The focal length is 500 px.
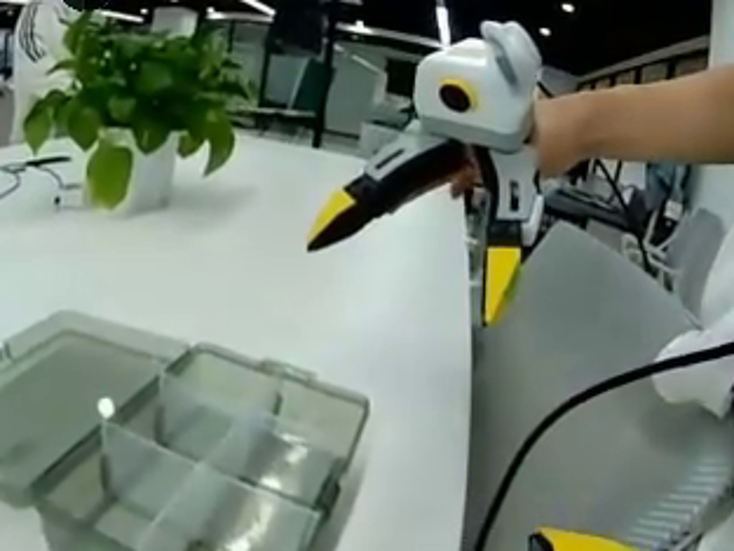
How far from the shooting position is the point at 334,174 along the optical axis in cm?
137.9

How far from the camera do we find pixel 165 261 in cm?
52.6

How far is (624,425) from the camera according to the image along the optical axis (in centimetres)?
24.3

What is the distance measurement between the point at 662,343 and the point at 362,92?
18.650 feet

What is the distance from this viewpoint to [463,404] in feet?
1.308

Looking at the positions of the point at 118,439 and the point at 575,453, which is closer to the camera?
the point at 118,439

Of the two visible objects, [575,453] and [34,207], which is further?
[34,207]

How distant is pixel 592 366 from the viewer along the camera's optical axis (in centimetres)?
32.3

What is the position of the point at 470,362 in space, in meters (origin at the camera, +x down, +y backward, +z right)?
(0.083, -0.479, 0.104)

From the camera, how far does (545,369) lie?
37.5 cm

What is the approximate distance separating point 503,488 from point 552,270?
25.9 cm

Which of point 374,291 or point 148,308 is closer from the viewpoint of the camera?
point 148,308

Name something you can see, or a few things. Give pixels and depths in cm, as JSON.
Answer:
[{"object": "box", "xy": [160, 472], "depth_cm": 20.2}]

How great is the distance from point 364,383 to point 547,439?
15.5 centimetres

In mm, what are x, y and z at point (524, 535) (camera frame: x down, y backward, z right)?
(138, -238, 95)

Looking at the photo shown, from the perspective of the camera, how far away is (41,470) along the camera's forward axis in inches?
7.08

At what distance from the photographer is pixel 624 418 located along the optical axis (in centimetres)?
24.8

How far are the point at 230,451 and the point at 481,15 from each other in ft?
19.041
